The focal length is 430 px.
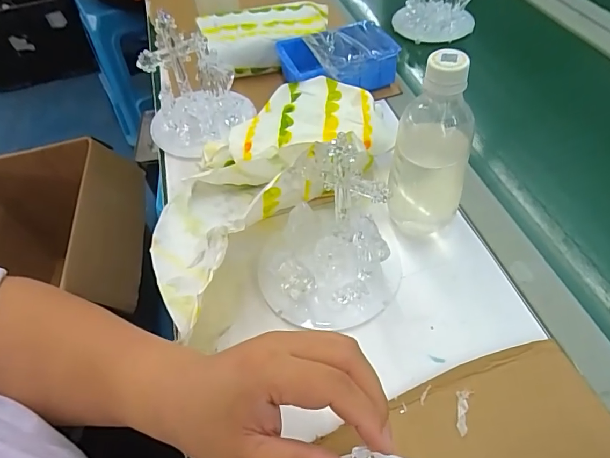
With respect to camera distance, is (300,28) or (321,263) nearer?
(321,263)

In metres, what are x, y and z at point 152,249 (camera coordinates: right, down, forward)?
(-0.148, 0.020, 0.428)

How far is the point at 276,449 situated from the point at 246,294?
0.19m

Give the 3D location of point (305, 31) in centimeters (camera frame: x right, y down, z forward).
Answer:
(0.2, -27.0, 58.8)

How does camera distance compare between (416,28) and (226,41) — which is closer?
(226,41)

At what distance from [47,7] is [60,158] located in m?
1.46

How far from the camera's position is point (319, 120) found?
0.46 m

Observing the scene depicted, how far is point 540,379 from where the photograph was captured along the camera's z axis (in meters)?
0.32

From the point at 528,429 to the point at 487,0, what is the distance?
63.0cm

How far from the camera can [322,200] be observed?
1.518ft

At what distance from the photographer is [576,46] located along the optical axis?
0.61m

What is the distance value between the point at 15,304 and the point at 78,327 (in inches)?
1.92

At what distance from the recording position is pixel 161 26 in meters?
0.48

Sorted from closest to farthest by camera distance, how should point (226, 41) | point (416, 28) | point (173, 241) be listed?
point (173, 241) → point (226, 41) → point (416, 28)

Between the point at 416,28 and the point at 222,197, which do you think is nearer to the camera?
the point at 222,197

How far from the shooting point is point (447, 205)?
0.40 m

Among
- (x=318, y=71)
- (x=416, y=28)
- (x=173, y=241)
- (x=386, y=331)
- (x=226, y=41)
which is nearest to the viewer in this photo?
(x=386, y=331)

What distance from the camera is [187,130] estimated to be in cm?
52.4

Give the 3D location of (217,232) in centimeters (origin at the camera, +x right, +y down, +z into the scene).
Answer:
(-7.7, 0.3, 38.4)

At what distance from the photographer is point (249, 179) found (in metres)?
0.45

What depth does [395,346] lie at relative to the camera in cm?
34.8

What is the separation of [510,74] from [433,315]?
500 mm

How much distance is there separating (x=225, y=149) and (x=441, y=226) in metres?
0.24
